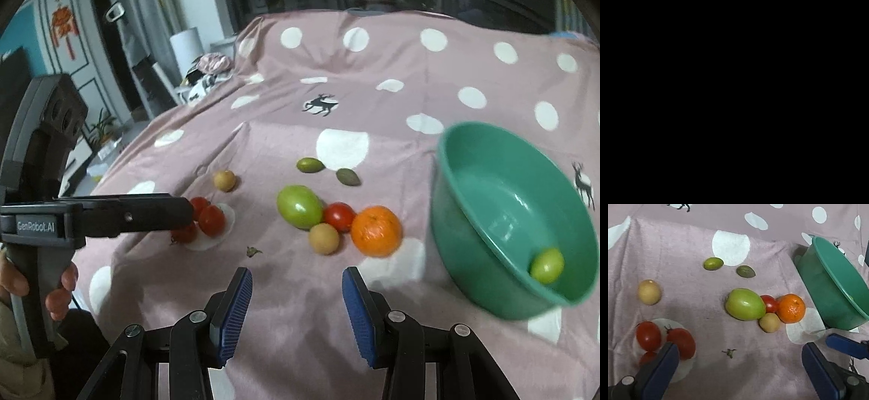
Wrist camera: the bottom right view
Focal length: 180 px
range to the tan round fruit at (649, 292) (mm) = 169
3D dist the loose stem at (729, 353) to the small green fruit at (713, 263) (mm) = 128
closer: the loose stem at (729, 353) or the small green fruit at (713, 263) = loose stem
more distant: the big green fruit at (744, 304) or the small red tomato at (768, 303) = small red tomato
